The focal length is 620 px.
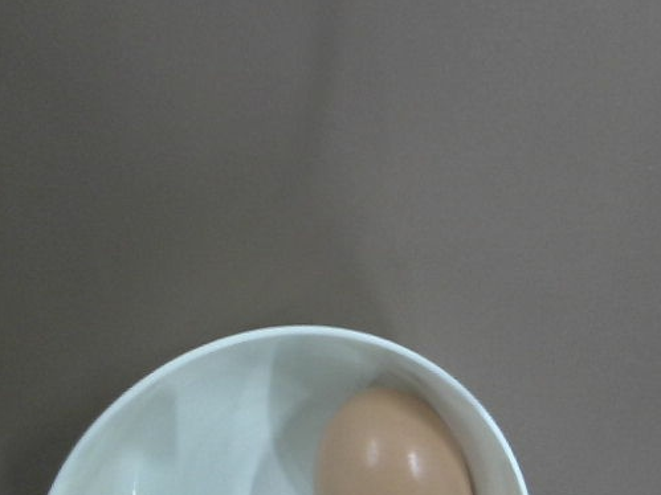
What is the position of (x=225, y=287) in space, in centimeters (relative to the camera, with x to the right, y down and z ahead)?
(-3.1, 1.2, 18.4)

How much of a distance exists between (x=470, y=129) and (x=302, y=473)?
0.390 feet

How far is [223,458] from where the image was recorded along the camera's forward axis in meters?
0.186

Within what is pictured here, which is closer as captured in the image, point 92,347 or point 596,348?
point 92,347

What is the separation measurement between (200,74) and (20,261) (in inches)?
2.93

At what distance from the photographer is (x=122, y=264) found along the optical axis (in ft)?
0.586

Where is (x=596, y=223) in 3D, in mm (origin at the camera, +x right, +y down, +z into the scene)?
(87, -8, 204)

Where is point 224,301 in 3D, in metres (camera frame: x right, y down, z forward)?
(-0.032, 0.016, 0.185)

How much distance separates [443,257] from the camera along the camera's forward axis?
196mm

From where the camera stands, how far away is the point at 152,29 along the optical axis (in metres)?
0.174

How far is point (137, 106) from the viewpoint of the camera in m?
0.175

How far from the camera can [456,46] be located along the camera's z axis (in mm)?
190

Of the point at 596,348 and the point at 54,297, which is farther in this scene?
the point at 596,348

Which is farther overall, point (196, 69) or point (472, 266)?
point (472, 266)

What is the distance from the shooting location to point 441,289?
0.197m

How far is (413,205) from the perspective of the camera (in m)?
0.192

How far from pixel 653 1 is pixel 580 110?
43mm

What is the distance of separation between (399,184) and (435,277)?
0.032 meters

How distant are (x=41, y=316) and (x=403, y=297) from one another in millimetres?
108

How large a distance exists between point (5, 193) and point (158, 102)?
5.0 centimetres

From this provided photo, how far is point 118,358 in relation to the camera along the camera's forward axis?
18.1 centimetres
